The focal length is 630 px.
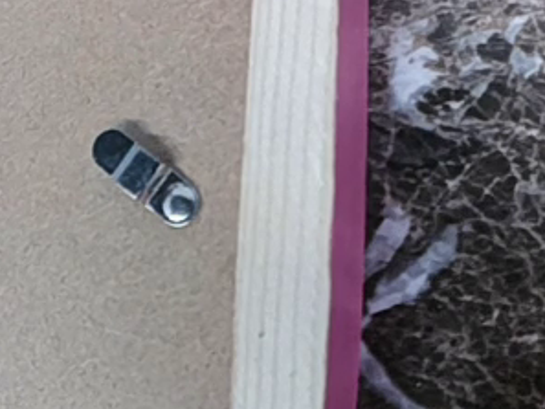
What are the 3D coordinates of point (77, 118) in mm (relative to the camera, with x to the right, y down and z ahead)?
(-40, -18, 125)

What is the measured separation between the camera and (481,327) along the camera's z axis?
95 millimetres

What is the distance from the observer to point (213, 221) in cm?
10.9

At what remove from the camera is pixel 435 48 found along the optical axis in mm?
106

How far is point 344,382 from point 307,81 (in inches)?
1.87

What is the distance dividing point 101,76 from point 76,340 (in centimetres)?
5.3

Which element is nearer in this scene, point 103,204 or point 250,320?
point 250,320

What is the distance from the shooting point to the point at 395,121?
10.7 cm

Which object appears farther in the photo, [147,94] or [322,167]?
[147,94]

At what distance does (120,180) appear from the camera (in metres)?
0.11

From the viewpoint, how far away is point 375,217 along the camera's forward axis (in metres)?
0.10

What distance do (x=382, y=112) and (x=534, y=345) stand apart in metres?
0.05

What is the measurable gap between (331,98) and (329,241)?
0.02 m

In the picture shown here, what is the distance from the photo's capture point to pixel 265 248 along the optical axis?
9.6cm

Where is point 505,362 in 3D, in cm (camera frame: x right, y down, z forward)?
(3.7, 2.4, 9.3)

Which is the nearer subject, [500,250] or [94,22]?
[500,250]

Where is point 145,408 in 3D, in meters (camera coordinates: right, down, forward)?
(-0.023, 0.036, 0.107)

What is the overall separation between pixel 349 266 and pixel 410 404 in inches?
0.98

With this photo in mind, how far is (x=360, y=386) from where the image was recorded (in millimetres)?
101

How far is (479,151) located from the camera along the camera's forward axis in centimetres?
10.0
